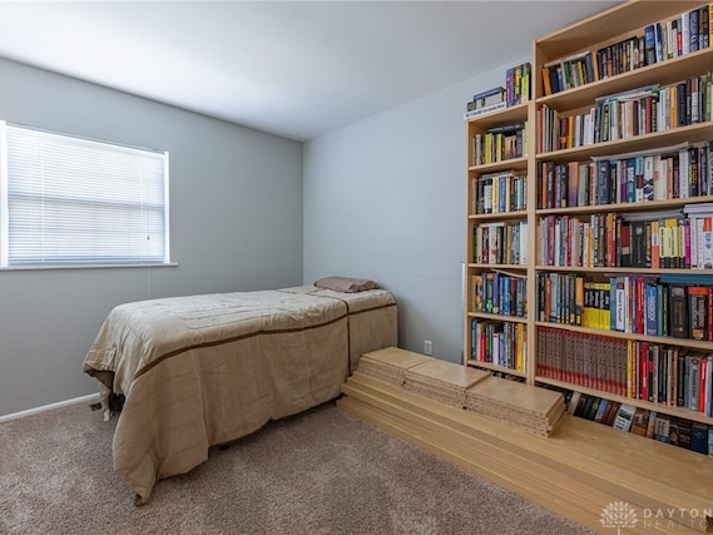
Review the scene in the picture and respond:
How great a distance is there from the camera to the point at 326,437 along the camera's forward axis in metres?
2.00

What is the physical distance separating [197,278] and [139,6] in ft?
6.63

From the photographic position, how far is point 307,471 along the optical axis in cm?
168

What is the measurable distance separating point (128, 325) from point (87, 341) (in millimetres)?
939

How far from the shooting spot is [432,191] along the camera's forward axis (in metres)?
2.72

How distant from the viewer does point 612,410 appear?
5.93ft

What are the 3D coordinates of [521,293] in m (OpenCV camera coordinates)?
(1.00, 0.16, 2.09)

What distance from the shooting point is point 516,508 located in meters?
1.49

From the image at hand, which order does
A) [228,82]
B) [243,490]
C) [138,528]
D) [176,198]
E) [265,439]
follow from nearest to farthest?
[138,528] < [243,490] < [265,439] < [228,82] < [176,198]

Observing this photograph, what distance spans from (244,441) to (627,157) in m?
2.61

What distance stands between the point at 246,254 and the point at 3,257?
177cm

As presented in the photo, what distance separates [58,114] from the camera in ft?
7.46

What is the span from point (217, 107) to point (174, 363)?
2302 millimetres

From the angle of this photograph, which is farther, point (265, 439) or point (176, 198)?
point (176, 198)

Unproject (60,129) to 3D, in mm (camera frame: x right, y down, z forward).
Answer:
(-2143, -997, 2288)

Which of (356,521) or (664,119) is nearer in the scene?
(356,521)

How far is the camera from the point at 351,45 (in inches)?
81.2

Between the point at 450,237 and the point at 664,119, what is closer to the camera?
the point at 664,119

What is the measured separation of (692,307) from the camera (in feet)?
5.17

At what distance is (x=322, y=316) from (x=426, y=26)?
188 centimetres

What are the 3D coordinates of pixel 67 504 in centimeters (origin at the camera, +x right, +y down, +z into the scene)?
(-129, 105, 141)

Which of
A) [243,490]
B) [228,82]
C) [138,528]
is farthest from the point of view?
[228,82]

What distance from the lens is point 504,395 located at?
1.85 m
